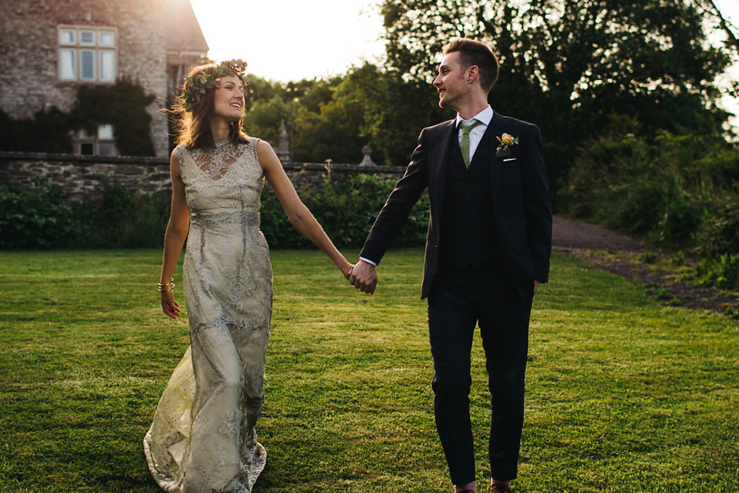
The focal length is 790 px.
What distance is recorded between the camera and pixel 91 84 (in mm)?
25071

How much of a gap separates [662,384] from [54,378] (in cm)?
442

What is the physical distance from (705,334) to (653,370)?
82.0 inches

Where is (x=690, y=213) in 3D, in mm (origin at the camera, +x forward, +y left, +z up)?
(16371, -6744, 689)

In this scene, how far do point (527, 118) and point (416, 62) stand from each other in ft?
18.3

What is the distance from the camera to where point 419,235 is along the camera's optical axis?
17749 mm

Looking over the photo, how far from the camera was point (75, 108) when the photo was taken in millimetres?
24983

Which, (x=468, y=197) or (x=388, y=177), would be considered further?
(x=388, y=177)

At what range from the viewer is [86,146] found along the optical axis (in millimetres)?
25193

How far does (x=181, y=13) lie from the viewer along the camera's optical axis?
32359 mm

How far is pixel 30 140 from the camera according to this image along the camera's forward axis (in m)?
24.7

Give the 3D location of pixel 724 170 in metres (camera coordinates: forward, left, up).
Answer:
(17.82, -8.13, 1.75)

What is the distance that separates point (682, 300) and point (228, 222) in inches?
323

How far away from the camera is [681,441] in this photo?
15.1 ft

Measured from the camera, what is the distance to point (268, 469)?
13.4ft

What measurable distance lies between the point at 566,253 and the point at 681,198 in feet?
8.91

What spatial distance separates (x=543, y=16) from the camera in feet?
106

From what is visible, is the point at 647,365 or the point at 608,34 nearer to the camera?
the point at 647,365

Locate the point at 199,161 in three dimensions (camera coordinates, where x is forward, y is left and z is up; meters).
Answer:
(3.90, 0.84, 0.42)

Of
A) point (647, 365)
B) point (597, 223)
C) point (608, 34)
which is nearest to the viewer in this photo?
point (647, 365)

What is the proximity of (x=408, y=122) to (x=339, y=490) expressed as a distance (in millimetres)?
33248

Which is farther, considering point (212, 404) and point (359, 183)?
point (359, 183)

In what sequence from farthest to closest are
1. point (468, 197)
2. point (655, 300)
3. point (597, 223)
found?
point (597, 223) → point (655, 300) → point (468, 197)
